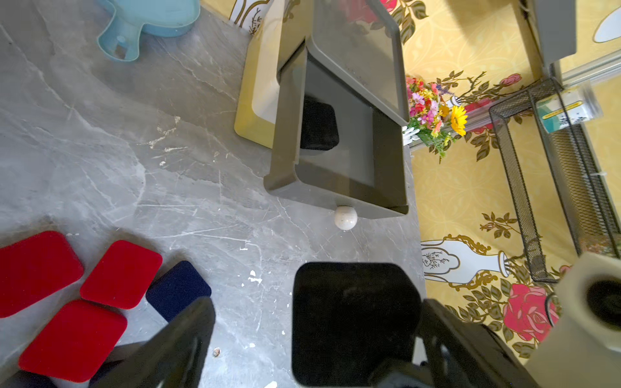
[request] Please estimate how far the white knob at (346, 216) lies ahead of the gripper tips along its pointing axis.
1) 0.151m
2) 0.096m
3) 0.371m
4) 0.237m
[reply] 1
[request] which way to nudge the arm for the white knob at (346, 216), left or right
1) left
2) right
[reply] 2
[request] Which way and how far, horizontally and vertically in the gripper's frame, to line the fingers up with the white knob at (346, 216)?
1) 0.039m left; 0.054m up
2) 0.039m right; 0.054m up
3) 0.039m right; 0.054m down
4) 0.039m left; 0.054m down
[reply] 3
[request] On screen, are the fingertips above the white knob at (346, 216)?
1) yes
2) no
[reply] 2
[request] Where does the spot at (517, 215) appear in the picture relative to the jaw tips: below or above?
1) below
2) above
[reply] 2
